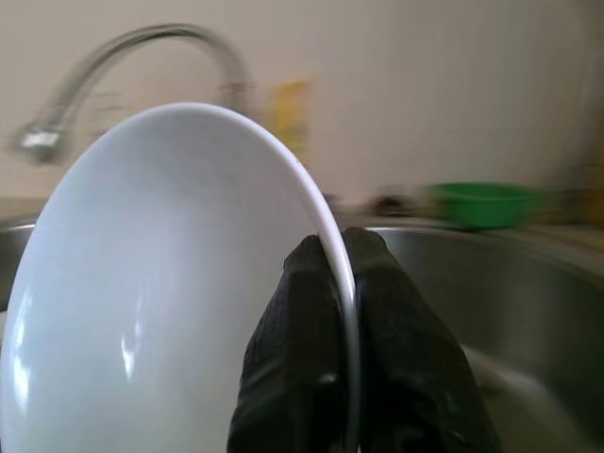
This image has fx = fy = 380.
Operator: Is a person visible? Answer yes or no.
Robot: No
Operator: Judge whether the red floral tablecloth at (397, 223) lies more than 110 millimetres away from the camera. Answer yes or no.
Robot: No red floral tablecloth in this image
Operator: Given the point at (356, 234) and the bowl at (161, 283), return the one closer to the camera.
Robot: The point at (356, 234)
